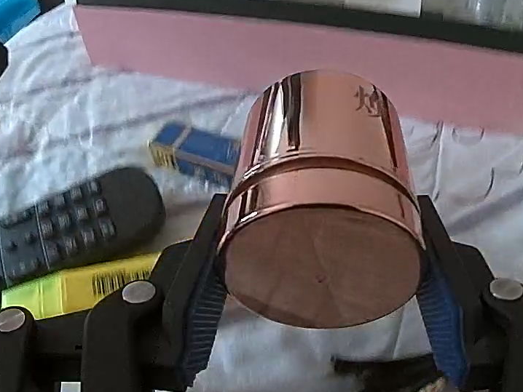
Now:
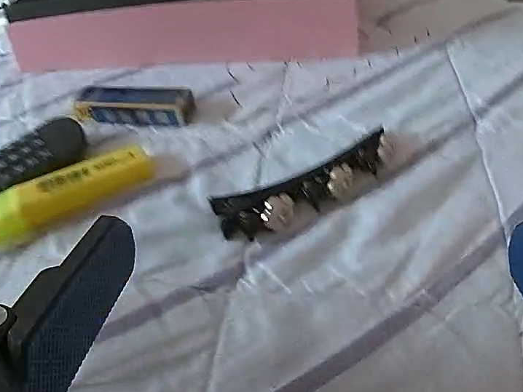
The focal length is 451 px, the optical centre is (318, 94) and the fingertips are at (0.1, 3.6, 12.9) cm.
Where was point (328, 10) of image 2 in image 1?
[504, 73]
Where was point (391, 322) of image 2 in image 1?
out of view
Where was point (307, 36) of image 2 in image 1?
[470, 99]
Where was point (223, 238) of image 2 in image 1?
out of view
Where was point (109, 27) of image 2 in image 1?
[211, 35]
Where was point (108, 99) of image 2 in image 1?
[198, 149]
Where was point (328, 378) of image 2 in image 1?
out of view
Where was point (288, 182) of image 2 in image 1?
[442, 353]
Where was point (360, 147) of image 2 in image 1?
out of view
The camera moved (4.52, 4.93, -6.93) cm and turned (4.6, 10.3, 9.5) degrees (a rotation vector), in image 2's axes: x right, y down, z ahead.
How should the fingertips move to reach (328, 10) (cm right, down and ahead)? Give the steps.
Same point in image 1: (504, 73)
Lens distortion: too large to triangulate
Depth by eye ≈ 28.3 cm
Right of the camera = (x - centre x) * depth / focal length = (328 - 318) * 28.3 / 451 = 0.6 cm
Down from the camera = (y - centre y) * depth / focal length = (10 - 94) * 28.3 / 451 = -5.3 cm
Offset = (right, down, depth) - fingertips = (0.6, -5.3, 28.3) - (0.1, 3.6, 12.9) = (0.5, -8.9, 15.4) cm
Between the fingers? no
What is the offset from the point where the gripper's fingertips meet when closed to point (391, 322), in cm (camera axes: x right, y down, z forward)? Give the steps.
Same point in image 1: out of view, so can't triangulate
Depth by eye ≈ 13.9 cm
Right of the camera ≈ 2.5 cm
Down from the camera ≈ 7.8 cm
Offset = (right, down, depth) - fingertips = (2.5, 7.8, 13.9) - (0.1, 3.6, 12.9) = (2.4, 4.2, 1.0) cm
Between the fingers? no
